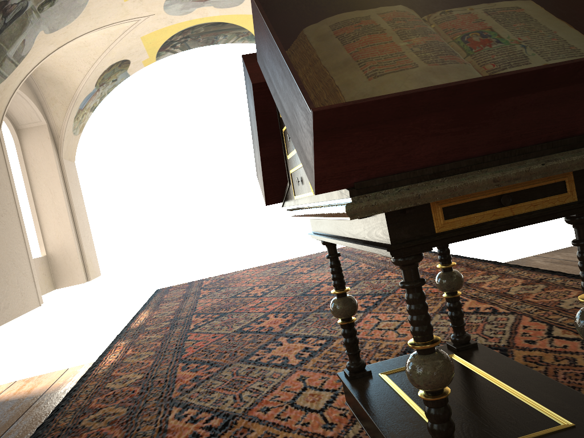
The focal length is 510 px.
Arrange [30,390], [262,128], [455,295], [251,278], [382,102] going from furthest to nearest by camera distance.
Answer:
[251,278], [30,390], [455,295], [262,128], [382,102]

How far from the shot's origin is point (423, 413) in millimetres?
2188

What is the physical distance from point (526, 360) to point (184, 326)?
4084 millimetres

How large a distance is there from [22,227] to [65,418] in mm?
9791

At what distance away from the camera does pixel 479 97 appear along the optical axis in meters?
1.31

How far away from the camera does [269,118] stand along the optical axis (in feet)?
8.09

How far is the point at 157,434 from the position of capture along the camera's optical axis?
3.02 m

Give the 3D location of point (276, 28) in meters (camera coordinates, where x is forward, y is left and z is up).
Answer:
(1.57, 0.05, 0.62)

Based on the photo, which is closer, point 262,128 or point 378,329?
point 262,128

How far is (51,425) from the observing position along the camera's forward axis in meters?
3.57

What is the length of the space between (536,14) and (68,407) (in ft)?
13.0

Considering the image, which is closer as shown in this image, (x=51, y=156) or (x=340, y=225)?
(x=340, y=225)

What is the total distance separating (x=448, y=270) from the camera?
9.39ft

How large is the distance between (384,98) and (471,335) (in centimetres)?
279

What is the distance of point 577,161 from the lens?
4.76 ft

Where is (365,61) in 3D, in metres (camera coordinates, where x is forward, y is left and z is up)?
(1.39, -0.20, 0.46)

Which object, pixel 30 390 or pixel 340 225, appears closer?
pixel 340 225

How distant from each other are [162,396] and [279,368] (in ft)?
2.87

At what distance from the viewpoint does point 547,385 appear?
2221 mm

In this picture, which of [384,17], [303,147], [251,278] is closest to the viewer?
[303,147]

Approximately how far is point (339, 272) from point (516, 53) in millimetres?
1605

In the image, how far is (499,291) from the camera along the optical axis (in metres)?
4.60

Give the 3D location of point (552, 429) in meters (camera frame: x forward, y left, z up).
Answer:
(1.86, -0.96, -0.74)
